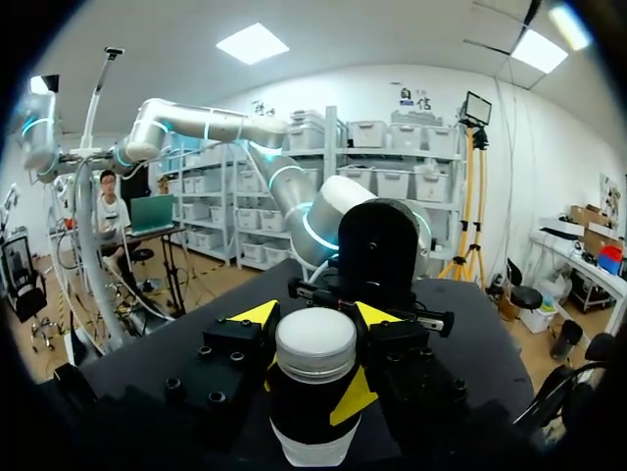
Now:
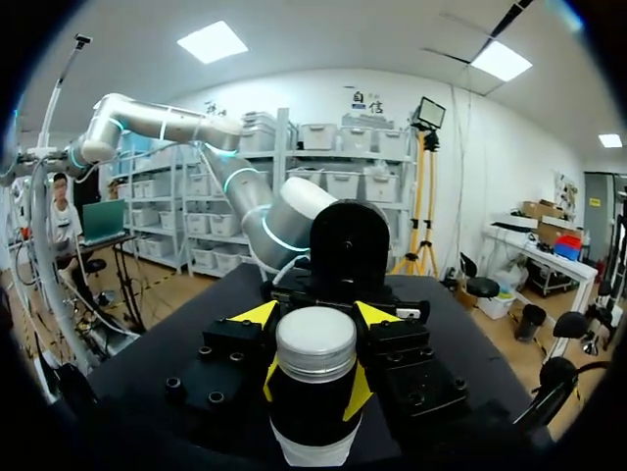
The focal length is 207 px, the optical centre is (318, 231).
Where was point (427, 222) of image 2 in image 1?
[477, 224]
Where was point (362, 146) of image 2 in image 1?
[412, 144]
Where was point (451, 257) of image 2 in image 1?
[498, 263]
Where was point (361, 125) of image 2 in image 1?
[411, 122]
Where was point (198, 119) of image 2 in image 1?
[241, 119]
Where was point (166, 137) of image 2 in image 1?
[210, 137]
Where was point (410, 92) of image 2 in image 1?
[456, 87]
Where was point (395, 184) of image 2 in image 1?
[445, 184]
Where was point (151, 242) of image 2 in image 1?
[201, 235]
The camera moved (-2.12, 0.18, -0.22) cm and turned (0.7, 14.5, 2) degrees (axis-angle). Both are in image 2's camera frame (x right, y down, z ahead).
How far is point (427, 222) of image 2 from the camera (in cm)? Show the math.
Same point in image 1: (477, 224)
Lens distortion: too large to triangulate
Depth ~ 173.0 cm
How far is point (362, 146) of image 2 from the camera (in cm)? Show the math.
Same point in image 1: (412, 144)
Lens distortion: too large to triangulate
Depth ~ 165.7 cm
